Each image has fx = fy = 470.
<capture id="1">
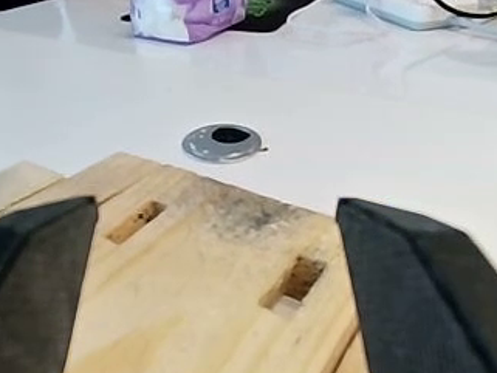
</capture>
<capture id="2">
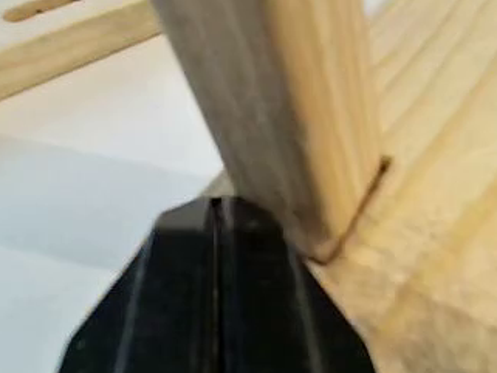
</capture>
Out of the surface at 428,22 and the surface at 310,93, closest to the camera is the surface at 310,93.
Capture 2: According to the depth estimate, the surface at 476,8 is 17 cm from the camera.
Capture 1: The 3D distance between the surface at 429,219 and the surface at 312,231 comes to 13 cm.
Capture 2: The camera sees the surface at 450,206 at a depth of 11 cm.
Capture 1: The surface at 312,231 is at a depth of 22 cm.
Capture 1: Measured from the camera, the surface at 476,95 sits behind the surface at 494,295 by 36 cm.
